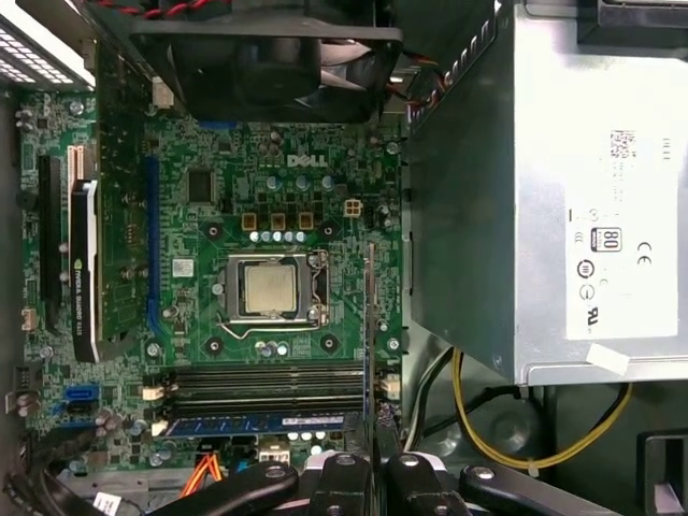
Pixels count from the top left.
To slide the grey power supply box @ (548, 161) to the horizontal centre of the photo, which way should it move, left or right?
Left
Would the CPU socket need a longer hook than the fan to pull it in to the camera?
Yes
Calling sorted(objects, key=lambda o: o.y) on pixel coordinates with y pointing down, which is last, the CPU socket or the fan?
The CPU socket
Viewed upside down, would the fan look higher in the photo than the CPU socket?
No
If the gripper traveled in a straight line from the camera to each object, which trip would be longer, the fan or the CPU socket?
The CPU socket
